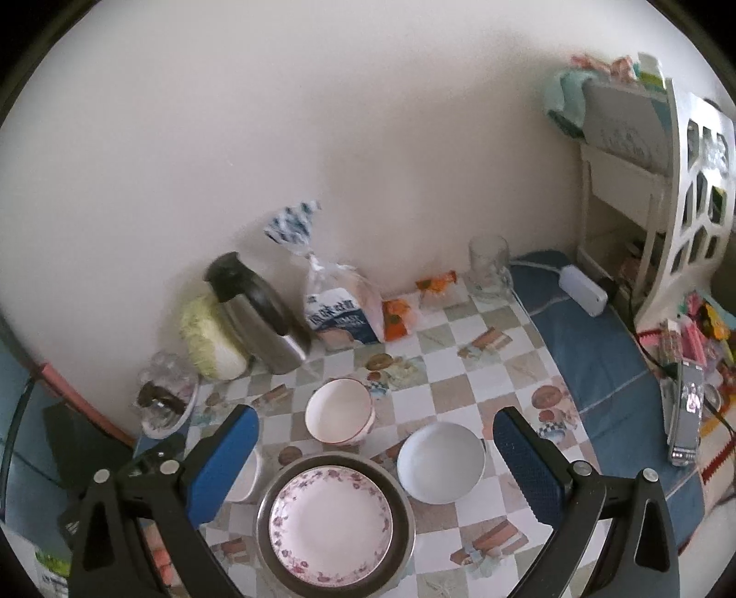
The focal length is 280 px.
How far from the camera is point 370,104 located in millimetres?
371

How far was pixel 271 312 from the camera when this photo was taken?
0.464 m

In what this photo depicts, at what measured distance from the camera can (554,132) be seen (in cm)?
38.4

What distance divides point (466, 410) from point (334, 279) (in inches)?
12.46

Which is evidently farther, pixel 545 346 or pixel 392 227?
pixel 392 227

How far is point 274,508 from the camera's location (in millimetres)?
332

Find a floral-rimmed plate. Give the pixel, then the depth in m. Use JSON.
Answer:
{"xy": [331, 513], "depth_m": 0.339}

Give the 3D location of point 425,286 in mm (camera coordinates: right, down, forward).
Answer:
(110, -80, 587)

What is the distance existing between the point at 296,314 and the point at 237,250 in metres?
0.208

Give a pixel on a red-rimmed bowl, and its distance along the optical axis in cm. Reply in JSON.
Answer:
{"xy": [338, 410], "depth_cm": 46.4}

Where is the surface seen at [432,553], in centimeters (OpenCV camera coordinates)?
(7.9, 30.7, 28.1)

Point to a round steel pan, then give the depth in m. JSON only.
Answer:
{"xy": [407, 511], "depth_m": 0.290}

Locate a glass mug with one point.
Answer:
[488,267]

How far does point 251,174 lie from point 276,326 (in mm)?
290

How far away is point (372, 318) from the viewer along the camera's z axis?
52.8cm

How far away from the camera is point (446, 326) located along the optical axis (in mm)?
546

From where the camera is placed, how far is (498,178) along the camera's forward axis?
0.465m

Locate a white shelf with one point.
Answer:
(644, 184)

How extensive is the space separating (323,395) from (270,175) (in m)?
0.404

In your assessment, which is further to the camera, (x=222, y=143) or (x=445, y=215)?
(x=445, y=215)

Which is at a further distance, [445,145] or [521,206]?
[521,206]

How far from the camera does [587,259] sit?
1.733ft

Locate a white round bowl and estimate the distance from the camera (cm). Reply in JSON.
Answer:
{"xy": [439, 460], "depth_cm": 35.3}
